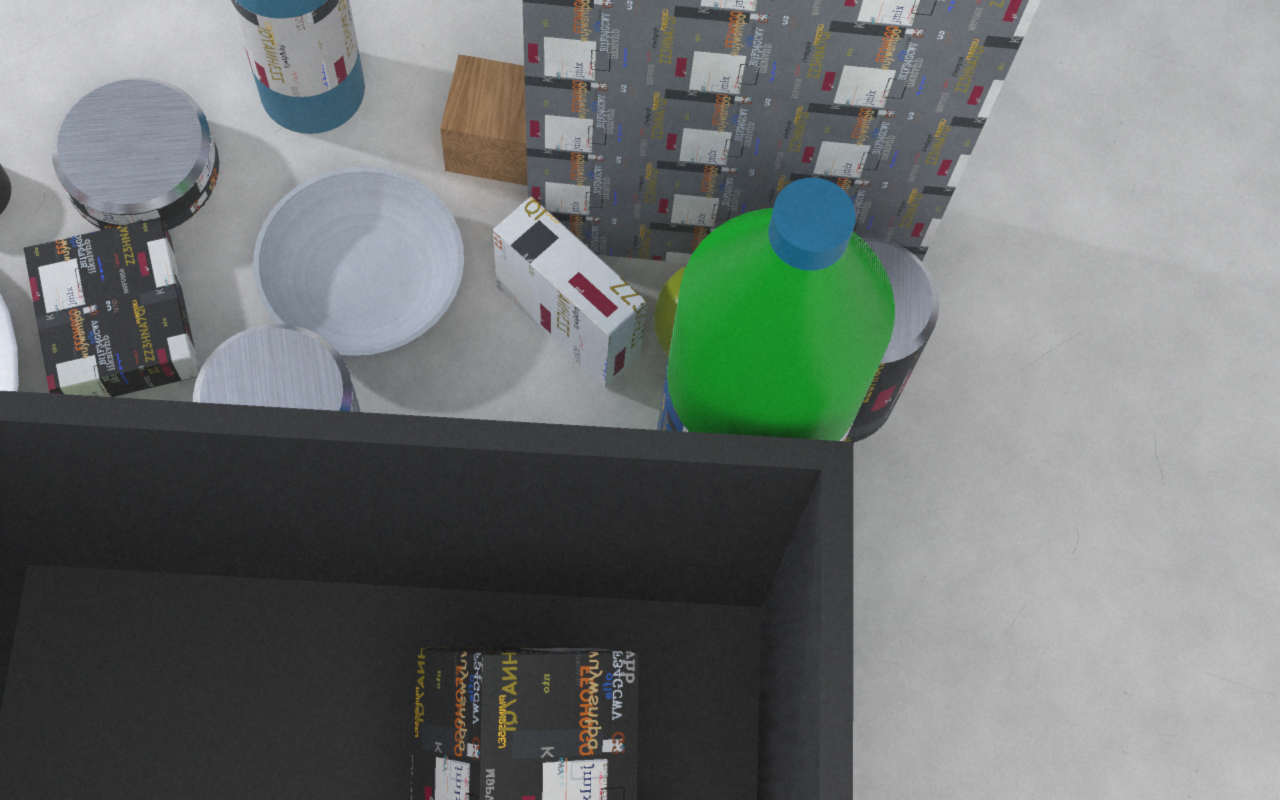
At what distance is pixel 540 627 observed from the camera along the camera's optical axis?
2.892ft

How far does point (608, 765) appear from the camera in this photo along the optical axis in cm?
75.3

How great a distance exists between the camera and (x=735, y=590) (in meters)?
0.863

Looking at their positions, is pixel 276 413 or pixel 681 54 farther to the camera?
pixel 681 54

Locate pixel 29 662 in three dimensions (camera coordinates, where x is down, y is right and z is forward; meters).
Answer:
(0.131, -0.304, 0.863)

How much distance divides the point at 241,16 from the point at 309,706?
1.158 feet

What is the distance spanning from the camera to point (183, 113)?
0.943 metres

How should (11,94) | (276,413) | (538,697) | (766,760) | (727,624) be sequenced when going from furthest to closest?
(11,94)
(727,624)
(766,760)
(538,697)
(276,413)

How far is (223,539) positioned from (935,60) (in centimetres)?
39.6

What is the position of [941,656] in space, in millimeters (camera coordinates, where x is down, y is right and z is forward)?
(132, 155, 889)

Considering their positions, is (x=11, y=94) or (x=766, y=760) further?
(x=11, y=94)

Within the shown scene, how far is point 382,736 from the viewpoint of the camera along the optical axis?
85.8 cm

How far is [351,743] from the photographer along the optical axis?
2.807 ft

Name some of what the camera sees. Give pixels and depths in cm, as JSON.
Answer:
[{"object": "cube", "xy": [486, 121], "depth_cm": 93.6}, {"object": "box", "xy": [568, 291], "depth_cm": 87.5}]

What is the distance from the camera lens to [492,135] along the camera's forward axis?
933 millimetres

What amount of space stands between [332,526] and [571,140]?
0.723 ft

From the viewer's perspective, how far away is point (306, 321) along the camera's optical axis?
92.9 cm

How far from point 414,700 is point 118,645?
185mm
